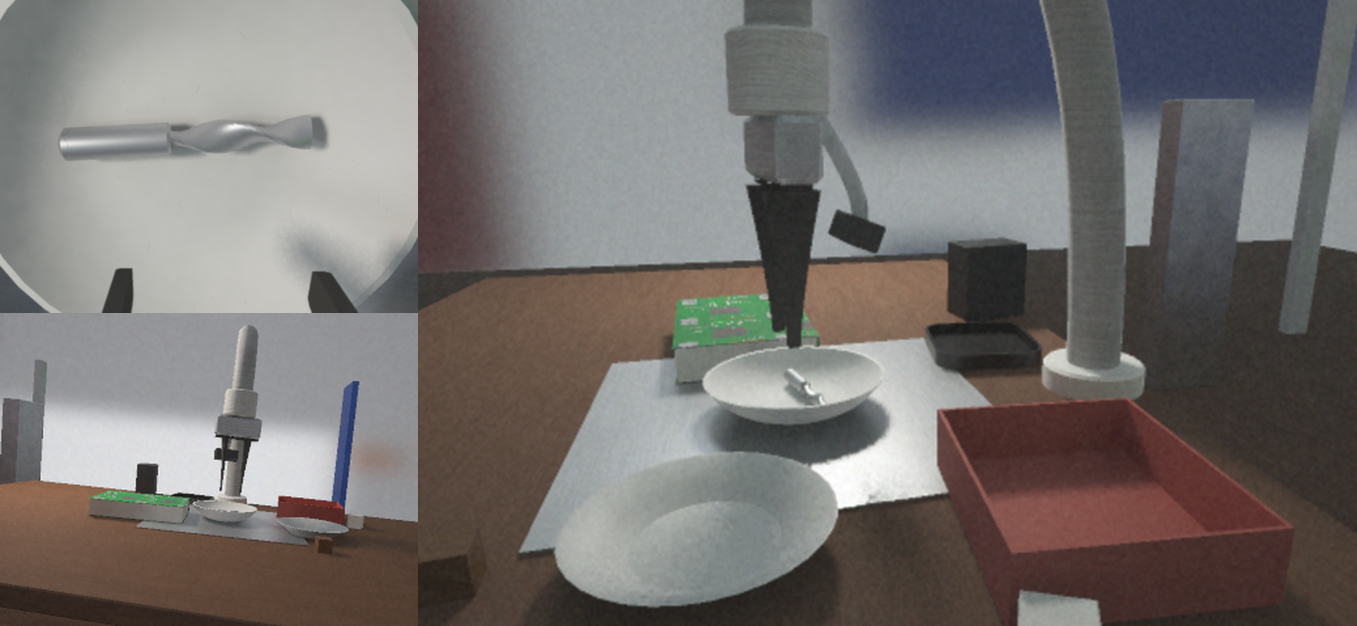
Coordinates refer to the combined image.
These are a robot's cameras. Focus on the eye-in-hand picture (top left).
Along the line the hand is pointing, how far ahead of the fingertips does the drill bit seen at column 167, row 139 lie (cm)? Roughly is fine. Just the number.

4

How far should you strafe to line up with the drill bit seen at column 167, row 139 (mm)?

15 to the left

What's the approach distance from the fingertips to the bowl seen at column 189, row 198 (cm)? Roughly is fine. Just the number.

6

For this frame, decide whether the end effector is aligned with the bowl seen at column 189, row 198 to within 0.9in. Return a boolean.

True

